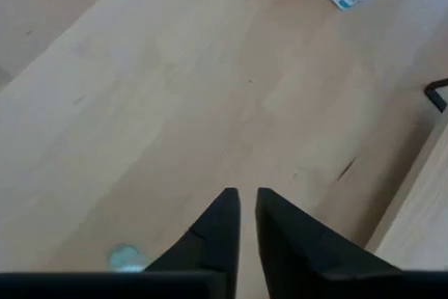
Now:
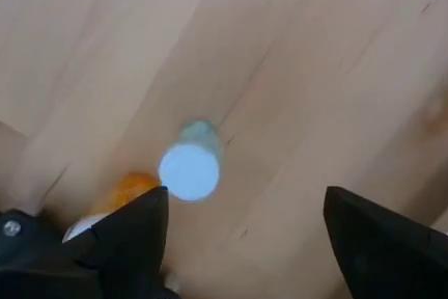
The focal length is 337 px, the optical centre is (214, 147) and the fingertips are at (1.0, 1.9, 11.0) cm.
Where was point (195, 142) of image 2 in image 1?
[134, 262]
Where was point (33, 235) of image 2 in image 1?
out of view
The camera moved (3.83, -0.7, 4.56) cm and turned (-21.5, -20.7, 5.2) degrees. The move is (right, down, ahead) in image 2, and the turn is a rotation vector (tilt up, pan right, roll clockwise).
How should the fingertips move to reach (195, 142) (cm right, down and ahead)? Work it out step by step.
In image 1: (134, 262)
Lens distortion: small
Without the rotation = (134, 262) rotated by (21.5, 20.7, -5.2) degrees = (264, 130)
Parallax in x = 264 - 195 = 69 px
Pixels from centre = 264 - 214 = 50 px
Depth = (focal length * move right - pixels from centre * move ahead) / parallax = (337 * 3.83 - 50 * 4.56) / 69 = (1290.71 - 228) / 69 = 1062.71 / 69 = 15.4 cm
Right of the camera = (x - centre x) * depth / focal length = (195 - 214) * 15.4 / 337 = -0.9 cm
Down from the camera = (y - centre y) * depth / focal length = (142 - 147) * 15.4 / 337 = -0.2 cm
From the fingertips = (right, down, depth) - fingertips = (-0.9, -0.2, 15.4) - (1.0, 1.9, 11.0) = (-1.9, -2.1, 4.4) cm
If I closed now, would that point be between the fingertips? no
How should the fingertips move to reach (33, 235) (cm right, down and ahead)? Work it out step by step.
In image 1: out of view, so can't triangulate
Depth by eye ~ 20.2 cm
Right of the camera ~ -11.0 cm
Down from the camera ~ 5.3 cm
From the fingertips = (right, down, depth) - fingertips = (-11.0, 5.3, 20.2) - (1.0, 1.9, 11.0) = (-12.0, 3.4, 9.2) cm
If I closed now, would that point be between the fingertips? no
